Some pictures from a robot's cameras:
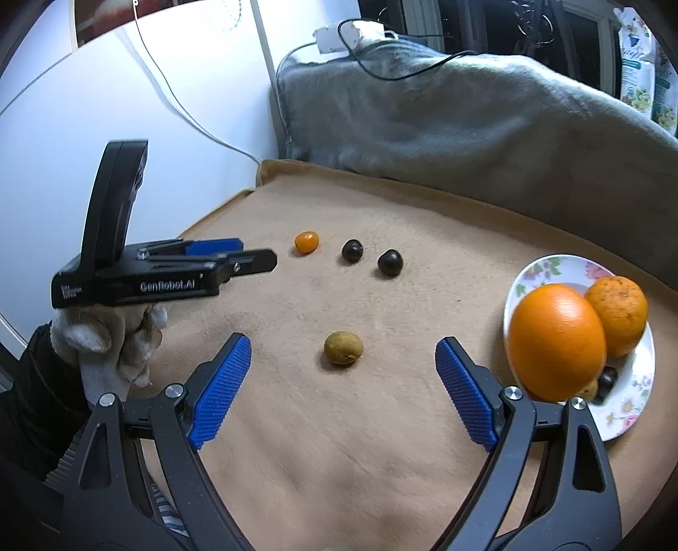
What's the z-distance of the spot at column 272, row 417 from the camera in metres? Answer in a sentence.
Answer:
Along the camera's viewing axis, the spot at column 272, row 417 is 0.171 m out.
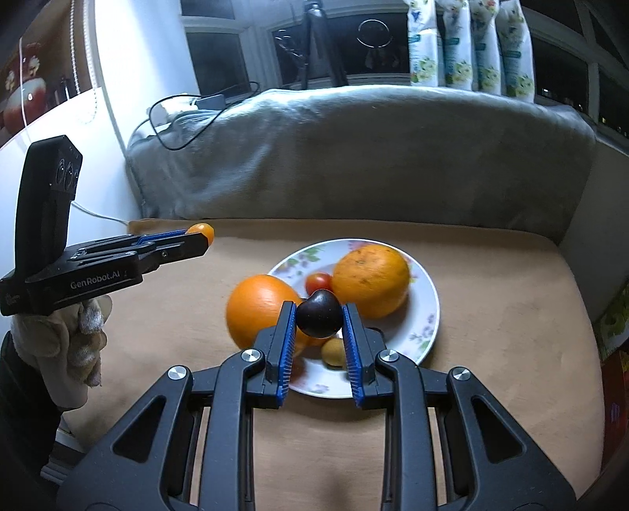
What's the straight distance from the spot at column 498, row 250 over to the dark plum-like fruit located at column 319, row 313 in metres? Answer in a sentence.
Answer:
The distance from the spot at column 498, row 250 to the dark plum-like fruit located at column 319, row 313 is 0.271 m.
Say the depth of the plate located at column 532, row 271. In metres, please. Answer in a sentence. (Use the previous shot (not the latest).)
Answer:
As far as I can tell, the plate located at column 532, row 271 is 0.189 m from the camera.
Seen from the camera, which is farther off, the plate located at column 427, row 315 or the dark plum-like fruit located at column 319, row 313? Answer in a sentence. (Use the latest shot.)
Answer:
Between the plate located at column 427, row 315 and the dark plum-like fruit located at column 319, row 313, the more distant from the lens is the plate.
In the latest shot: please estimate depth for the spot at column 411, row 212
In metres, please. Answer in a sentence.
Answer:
The camera is separated from the spot at column 411, row 212 by 0.301 m.
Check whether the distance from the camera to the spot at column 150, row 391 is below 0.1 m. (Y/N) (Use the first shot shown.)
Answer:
N
